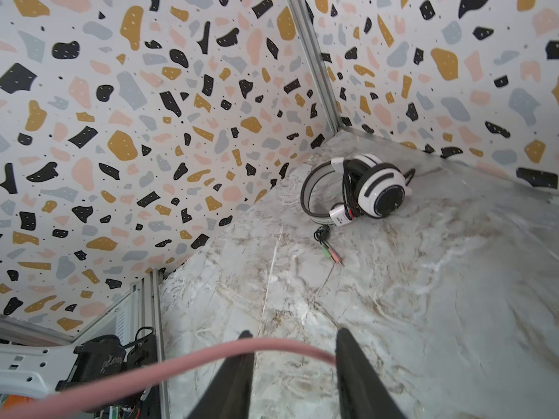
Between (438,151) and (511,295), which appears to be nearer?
(511,295)

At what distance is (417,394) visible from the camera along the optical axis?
0.291 metres

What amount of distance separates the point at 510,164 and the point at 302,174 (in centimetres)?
46.2

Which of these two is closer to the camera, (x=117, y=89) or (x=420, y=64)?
(x=420, y=64)

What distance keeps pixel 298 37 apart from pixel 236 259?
1.907 ft

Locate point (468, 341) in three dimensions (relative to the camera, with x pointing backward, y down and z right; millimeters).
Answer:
(-296, 165, 252)

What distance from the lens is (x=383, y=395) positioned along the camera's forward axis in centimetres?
6.1

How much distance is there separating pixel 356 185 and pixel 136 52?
0.539 m

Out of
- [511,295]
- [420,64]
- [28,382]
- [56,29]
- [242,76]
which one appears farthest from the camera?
[242,76]

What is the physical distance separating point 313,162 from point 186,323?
0.514 m

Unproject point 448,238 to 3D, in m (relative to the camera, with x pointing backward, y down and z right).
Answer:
(-0.387, 0.047, 0.294)

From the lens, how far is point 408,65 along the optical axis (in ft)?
1.484

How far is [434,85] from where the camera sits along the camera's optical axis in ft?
1.421

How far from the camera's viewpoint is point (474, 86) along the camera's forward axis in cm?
37.5

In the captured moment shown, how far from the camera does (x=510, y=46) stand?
12.08 inches

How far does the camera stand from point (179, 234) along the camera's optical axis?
736 millimetres

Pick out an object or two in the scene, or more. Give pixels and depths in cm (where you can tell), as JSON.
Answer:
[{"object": "pink cable", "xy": [182, 366]}, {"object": "white-and-black headphones", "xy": [361, 189], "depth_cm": 43.6}]

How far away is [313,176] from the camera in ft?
1.899
